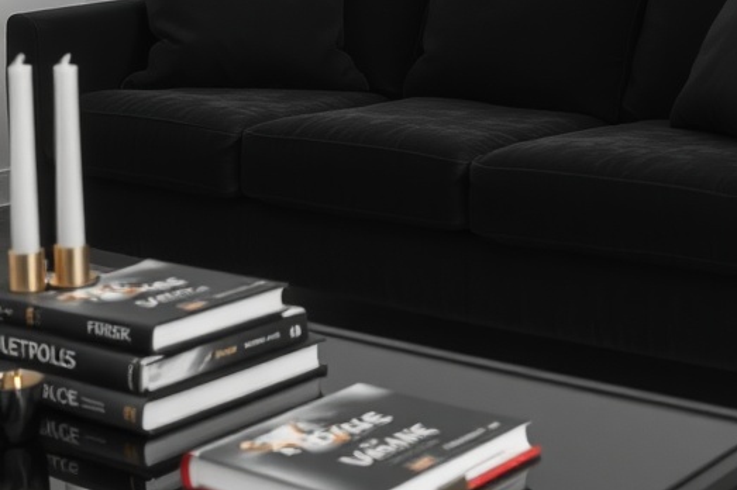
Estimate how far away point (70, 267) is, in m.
1.859
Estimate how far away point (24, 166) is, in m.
1.727
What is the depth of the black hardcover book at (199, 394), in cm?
172.6
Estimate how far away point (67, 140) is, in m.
1.754
